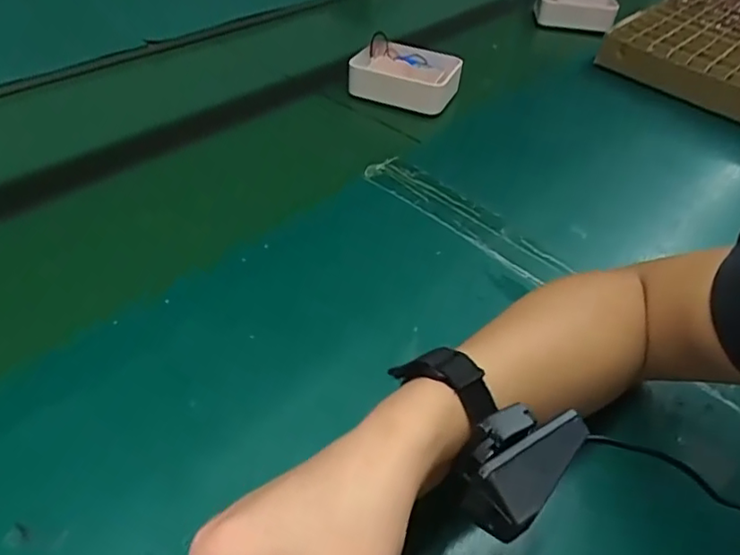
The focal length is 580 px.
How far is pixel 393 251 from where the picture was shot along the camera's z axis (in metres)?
0.507

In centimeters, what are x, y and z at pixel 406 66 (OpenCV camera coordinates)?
(4.6, -26.7, 74.0)

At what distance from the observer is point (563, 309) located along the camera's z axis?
355 millimetres

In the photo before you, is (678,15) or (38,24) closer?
(678,15)

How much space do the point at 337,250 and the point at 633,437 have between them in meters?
0.269

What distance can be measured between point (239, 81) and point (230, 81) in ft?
0.041

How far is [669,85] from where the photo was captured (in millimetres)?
777

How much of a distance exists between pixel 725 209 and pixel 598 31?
0.348m

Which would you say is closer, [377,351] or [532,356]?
[532,356]

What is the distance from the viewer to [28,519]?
1.073 feet

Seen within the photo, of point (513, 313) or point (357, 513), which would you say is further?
point (513, 313)

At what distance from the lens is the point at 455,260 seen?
516mm

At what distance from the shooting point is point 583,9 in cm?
91.5

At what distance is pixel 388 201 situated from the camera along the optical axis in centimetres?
56.4

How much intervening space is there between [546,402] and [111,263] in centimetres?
46.2

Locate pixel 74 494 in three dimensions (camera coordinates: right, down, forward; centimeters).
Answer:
(-17.0, 12.5, 33.7)

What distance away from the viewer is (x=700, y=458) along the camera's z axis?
1.344 feet

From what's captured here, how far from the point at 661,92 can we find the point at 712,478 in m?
0.588

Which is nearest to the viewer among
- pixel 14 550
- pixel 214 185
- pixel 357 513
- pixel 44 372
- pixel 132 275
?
pixel 357 513

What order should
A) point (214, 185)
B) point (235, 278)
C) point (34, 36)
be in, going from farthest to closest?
point (34, 36) → point (214, 185) → point (235, 278)

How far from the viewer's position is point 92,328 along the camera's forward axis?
433 mm

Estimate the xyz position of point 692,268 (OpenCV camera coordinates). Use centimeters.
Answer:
(20.5, -0.5, 37.1)

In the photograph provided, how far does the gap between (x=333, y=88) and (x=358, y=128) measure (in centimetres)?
8.4
